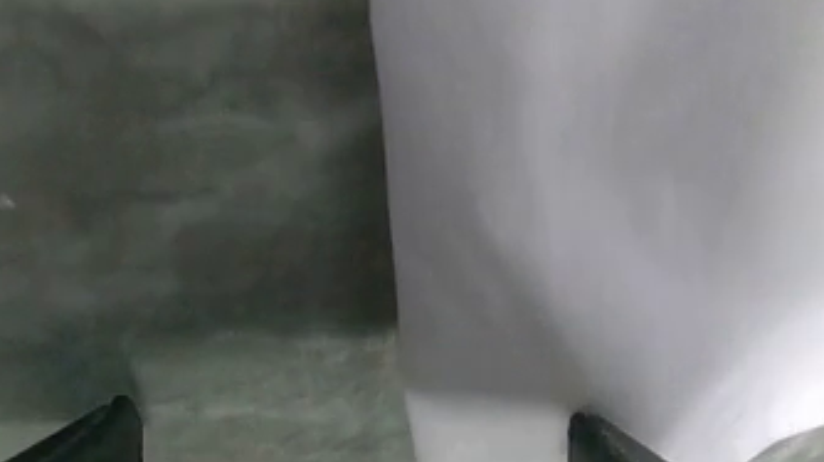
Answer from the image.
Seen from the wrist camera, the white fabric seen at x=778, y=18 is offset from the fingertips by 5 centimeters to the right.
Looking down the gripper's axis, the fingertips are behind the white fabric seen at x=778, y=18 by 2 centimeters.
